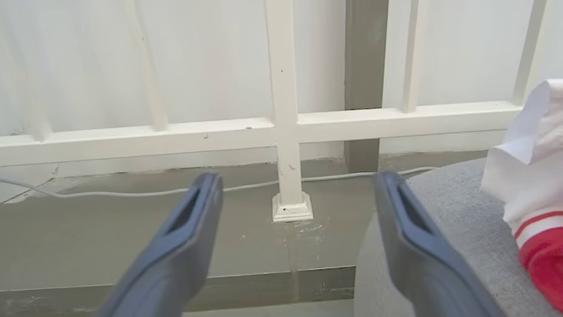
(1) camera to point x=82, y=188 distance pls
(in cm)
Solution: 85.8cm
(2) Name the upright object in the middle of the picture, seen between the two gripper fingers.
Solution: A white railing post
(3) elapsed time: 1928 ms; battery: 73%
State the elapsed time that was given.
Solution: The elapsed time given is 1928 ms.
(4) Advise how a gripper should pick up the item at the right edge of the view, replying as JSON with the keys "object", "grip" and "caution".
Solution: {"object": "red and white item", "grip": "move right to bring it fully into view, then close gently around it", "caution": "the white part looks thin and crumpled, so avoid tearing or crushing it"}
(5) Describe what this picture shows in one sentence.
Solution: Two gripper fingers point toward a white metal railing on a grey ledge with a pale cable running behind it, beside a grey surface holding a red and white item.
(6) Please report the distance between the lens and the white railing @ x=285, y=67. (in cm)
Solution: 57.4cm
